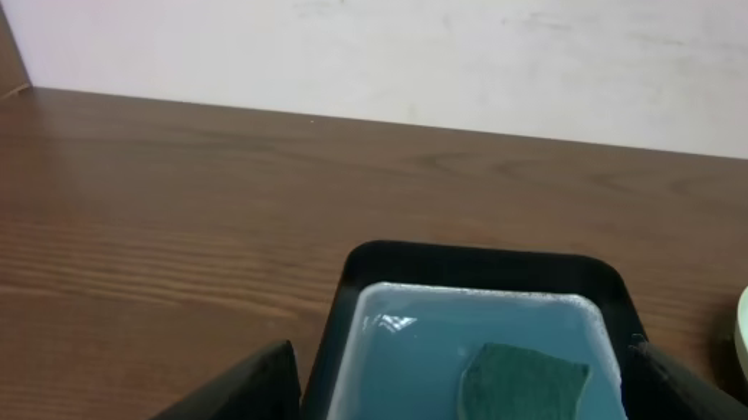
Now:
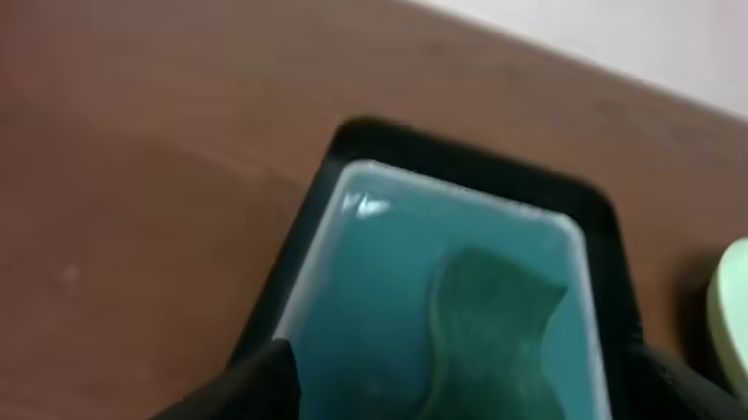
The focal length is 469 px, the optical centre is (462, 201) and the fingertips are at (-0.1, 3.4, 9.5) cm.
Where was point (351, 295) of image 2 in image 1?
[382, 418]
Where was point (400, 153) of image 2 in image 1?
[409, 269]
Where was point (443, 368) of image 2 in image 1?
out of view
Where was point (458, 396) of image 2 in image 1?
out of view
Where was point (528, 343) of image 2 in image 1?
out of view
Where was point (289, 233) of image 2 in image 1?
[316, 368]
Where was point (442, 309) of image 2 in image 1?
[469, 415]
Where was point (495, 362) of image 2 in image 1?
out of view
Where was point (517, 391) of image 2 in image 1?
out of view
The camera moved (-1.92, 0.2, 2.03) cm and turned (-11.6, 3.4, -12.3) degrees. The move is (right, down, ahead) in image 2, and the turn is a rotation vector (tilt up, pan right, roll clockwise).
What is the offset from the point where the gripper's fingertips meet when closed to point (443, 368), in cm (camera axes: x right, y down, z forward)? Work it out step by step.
Same point in image 1: out of view, so can't triangulate
Estimated depth ≈ 21.4 cm
Right of the camera = (x - centre x) · depth / focal length = (443 - 462) · 21.4 / 469 = -0.9 cm
Down from the camera = (y - centre y) · depth / focal length = (368 - 201) · 21.4 / 469 = 7.6 cm
From the fingertips = (right, down, depth) - fingertips = (-0.9, 7.6, 21.4) - (-0.1, 3.4, 9.5) = (-0.8, 4.2, 11.9) cm
Between the fingers? no
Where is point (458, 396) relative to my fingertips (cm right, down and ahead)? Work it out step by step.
Same point in image 1: out of view, so can't triangulate
Estimated depth ≈ 20.5 cm
Right of the camera = (x - centre x) · depth / focal length = (458 - 462) · 20.5 / 469 = -0.2 cm
Down from the camera = (y - centre y) · depth / focal length = (396 - 201) · 20.5 / 469 = 8.5 cm
From the fingertips = (right, down, depth) - fingertips = (-0.2, 8.5, 20.5) - (-0.1, 3.4, 9.5) = (-0.1, 5.1, 11.0) cm
Between the fingers? no
